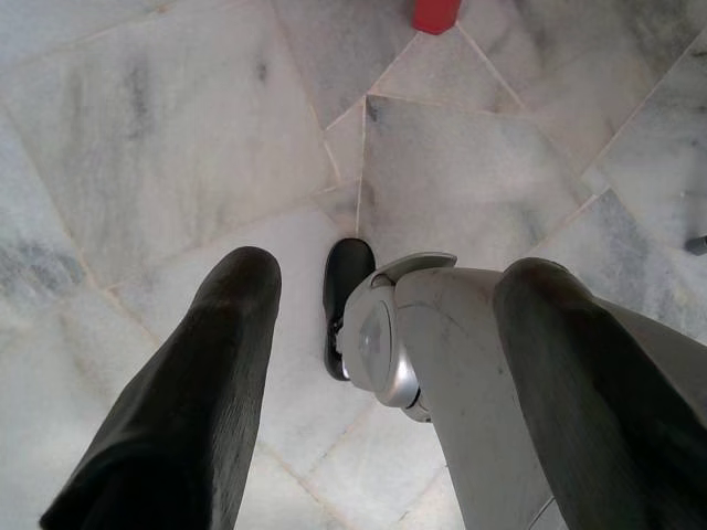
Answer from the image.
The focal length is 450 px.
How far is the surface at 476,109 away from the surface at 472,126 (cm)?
2.5
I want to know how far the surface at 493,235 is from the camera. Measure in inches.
25.9
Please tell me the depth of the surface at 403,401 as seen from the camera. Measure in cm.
28.1
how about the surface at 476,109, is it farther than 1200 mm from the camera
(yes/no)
no
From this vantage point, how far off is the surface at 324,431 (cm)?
63.6
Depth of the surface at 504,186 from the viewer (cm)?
65.6
